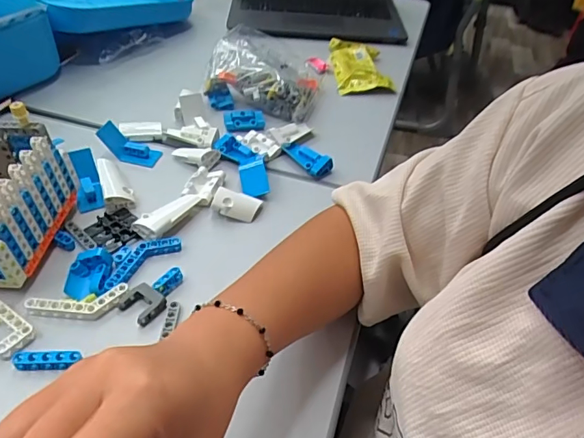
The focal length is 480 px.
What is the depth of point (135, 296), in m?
0.408
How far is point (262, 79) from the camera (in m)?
0.666
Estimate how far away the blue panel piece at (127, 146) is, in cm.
56.8
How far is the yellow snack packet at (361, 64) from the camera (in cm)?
77.3
